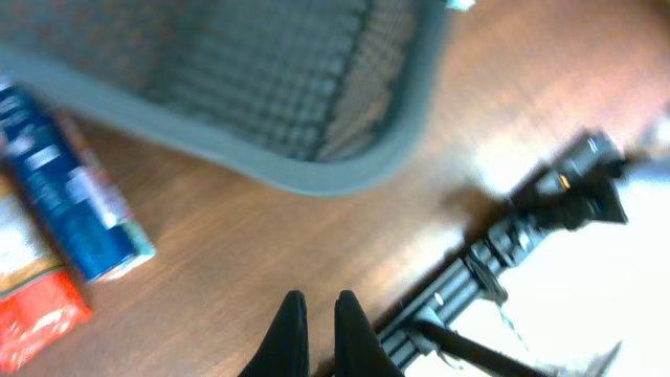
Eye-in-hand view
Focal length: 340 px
**Question:** Which is at less depth: the surface at (54,281) or the surface at (436,155)? Answer in a sentence.
**Answer:** The nearer to the camera, of the surface at (54,281) and the surface at (436,155), is the surface at (54,281).

**Question:** how far away is the surface at (582,62) from the surface at (262,242)
Answer in a sentence.
**Answer:** Between the surface at (262,242) and the surface at (582,62), the distance is 25.1 inches.

**Question:** Determine whether the surface at (582,62) or the surface at (241,252) is closer to the camera. Answer in a sentence.
**Answer:** From the camera's viewpoint, the closer of the surface at (582,62) and the surface at (241,252) is the surface at (241,252).

**Question:** Guess how far the surface at (333,18) is from the lens. Answer in a sentence.
**Answer:** The distance from the camera to the surface at (333,18) is 19.4 inches.

**Question:** Can you tell how far the surface at (505,341) is from the camera? Answer in a sentence.
**Answer:** From the viewpoint of this photo, the surface at (505,341) is 19.2 inches away.

**Question:** Does the surface at (262,242) sit beyond the 40 inches mark from the camera?
**Answer:** No

